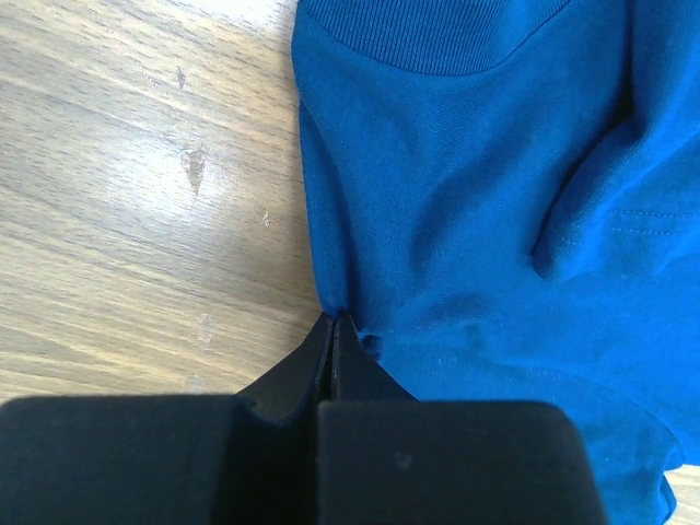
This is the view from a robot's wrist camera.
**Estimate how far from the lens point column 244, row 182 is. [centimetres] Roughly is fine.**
14

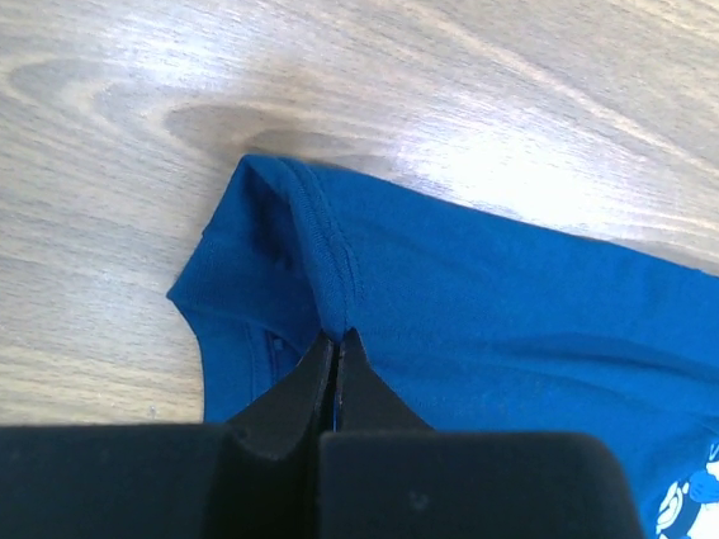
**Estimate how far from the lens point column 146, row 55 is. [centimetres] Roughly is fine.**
15

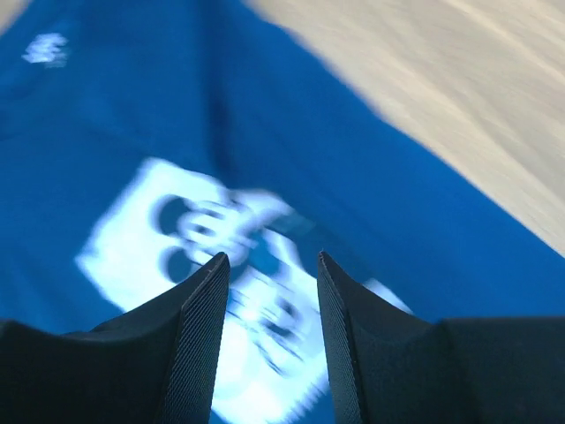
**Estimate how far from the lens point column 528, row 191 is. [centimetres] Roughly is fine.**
20

